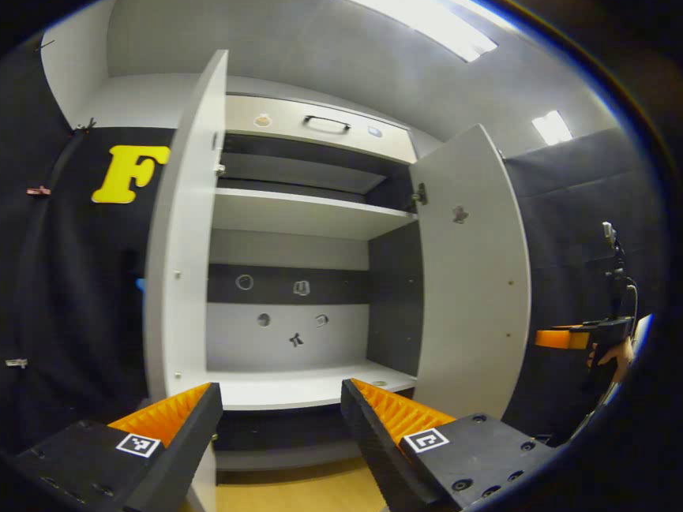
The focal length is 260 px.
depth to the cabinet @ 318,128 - 21.4 inches
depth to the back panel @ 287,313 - 26.8 inches
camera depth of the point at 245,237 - 26.5 inches
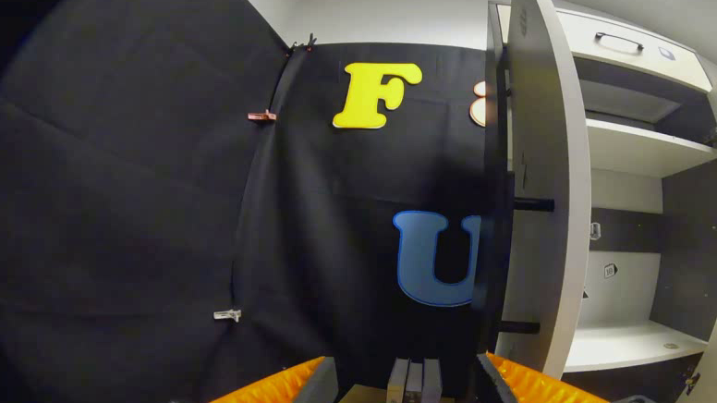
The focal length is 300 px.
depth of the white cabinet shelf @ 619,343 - 13.4 inches
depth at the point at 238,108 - 30.9 inches
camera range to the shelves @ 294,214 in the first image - 23.0 inches
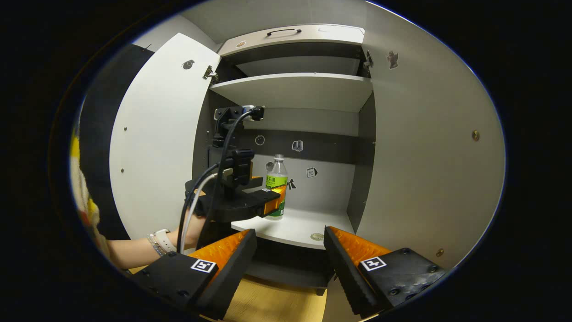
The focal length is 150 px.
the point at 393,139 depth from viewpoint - 6.9 inches
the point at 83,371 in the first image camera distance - 16.6 inches
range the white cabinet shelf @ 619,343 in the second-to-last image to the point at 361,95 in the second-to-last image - 43.0 inches
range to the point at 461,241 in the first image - 18.8 inches
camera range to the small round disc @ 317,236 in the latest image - 12.1 inches
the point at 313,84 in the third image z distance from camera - 13.5 inches
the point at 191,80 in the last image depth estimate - 11.5 inches
